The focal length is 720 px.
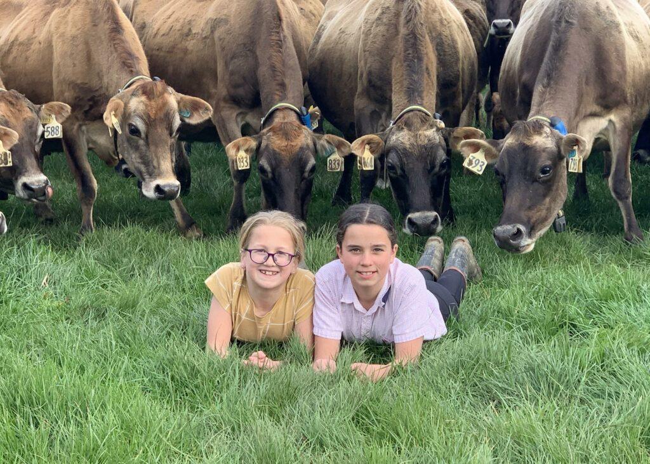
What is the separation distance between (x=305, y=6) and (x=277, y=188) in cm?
432

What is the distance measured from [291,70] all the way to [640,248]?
3.73 metres

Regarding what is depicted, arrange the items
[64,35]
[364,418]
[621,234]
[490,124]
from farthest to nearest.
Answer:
[490,124] → [64,35] → [621,234] → [364,418]

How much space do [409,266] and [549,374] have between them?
104 cm

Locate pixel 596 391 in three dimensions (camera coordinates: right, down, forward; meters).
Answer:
(1.33, 0.78, 3.51)

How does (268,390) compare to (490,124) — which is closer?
(268,390)

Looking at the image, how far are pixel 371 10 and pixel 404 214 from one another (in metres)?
2.63

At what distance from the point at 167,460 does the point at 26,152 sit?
429 cm

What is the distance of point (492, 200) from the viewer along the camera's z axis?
294 inches

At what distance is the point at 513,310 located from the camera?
4.52 m

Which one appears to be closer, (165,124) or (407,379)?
(407,379)

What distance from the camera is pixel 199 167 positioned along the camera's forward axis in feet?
31.7

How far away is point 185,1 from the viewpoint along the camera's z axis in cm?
917

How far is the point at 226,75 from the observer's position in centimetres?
775

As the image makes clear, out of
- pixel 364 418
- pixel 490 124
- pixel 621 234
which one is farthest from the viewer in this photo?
pixel 490 124

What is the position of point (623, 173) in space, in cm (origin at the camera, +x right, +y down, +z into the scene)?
(264, -52, 635)

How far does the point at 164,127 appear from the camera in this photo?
22.0ft

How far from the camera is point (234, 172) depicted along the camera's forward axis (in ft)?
24.2

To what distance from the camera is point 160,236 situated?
6246 millimetres

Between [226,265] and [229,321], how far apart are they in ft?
1.20

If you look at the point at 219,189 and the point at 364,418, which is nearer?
the point at 364,418

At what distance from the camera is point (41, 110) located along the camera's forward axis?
22.0 ft

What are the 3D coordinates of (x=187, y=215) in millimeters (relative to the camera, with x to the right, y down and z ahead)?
(-1363, -164, 7117)
